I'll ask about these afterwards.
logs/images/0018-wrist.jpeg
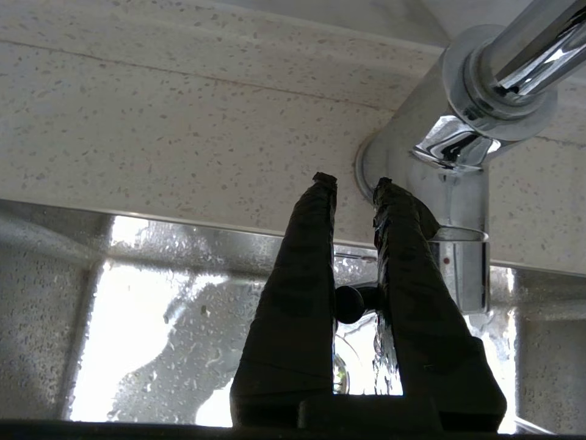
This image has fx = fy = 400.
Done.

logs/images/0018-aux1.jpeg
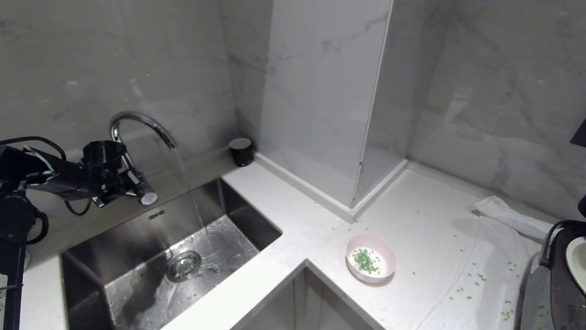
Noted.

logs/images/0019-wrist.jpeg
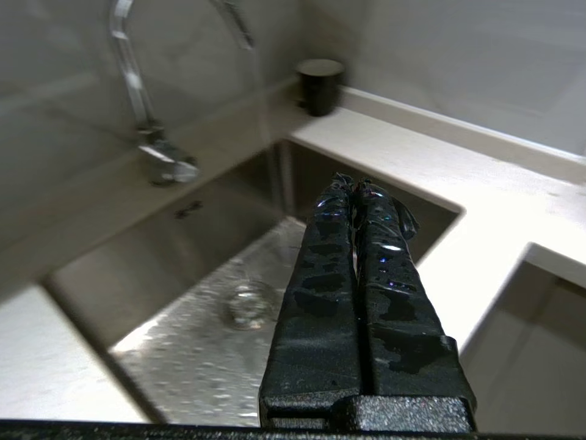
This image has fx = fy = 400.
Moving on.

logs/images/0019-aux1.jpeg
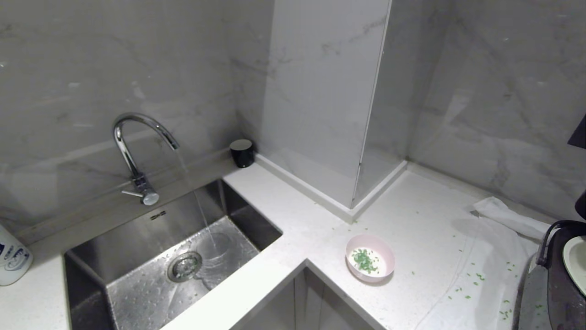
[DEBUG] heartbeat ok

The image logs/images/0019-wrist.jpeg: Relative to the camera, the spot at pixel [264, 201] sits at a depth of 31.5 inches.
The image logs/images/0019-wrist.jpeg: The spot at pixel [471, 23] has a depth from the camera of 24.6 inches.
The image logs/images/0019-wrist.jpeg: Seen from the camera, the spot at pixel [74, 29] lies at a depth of 22.1 inches.
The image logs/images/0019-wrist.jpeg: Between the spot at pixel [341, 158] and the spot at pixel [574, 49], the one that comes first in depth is the spot at pixel [574, 49].
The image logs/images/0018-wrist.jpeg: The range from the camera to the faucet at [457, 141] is 6.0 inches.
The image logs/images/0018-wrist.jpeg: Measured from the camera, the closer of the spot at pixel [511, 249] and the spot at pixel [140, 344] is the spot at pixel [511, 249].
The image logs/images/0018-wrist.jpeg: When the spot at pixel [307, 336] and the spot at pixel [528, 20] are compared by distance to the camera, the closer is the spot at pixel [307, 336].
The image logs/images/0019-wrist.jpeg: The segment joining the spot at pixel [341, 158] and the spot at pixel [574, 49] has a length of 15.3 inches.
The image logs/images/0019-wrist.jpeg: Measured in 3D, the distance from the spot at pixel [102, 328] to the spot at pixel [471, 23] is 29.7 inches.
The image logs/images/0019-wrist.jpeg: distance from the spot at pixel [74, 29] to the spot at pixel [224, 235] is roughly 15.3 inches
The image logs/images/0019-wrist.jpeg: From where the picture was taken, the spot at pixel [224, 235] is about 29.6 inches away.
